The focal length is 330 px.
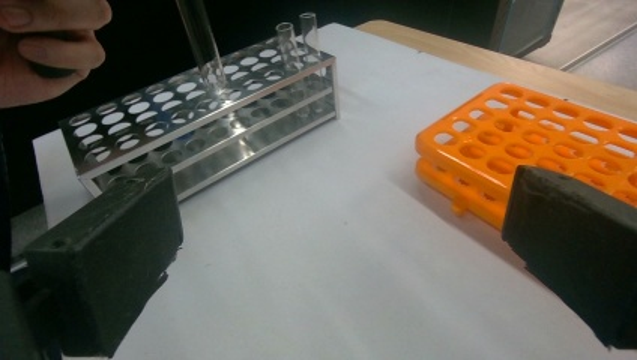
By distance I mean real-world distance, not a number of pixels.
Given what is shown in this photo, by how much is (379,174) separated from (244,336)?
6.88 inches

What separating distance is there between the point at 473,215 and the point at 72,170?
411 millimetres

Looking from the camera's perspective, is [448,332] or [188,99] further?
[188,99]

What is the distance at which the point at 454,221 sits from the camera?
255 mm

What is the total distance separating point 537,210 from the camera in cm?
7.3

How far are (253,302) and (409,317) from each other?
4.11 inches

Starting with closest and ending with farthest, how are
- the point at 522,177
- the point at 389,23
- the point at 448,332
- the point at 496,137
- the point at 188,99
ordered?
1. the point at 522,177
2. the point at 448,332
3. the point at 496,137
4. the point at 188,99
5. the point at 389,23

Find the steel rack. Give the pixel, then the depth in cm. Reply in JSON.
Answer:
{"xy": [203, 113], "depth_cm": 27.6}

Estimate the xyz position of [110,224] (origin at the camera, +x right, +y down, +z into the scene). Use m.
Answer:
(-0.039, 0.008, 0.062)

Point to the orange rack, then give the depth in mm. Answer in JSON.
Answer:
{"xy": [541, 135], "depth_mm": 243}

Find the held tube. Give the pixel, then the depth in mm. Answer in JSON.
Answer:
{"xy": [199, 38], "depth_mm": 271}

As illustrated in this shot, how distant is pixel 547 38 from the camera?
1741 mm

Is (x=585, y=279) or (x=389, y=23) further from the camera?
(x=389, y=23)

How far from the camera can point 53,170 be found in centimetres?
36.6

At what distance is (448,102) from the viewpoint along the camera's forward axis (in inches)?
14.63

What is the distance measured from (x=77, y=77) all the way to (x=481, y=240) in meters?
0.320

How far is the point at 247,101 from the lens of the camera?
288 mm

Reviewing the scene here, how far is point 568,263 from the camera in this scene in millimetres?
68

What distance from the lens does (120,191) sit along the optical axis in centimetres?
7.1

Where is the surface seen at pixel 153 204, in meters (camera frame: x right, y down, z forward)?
(-0.037, 0.006, 0.073)
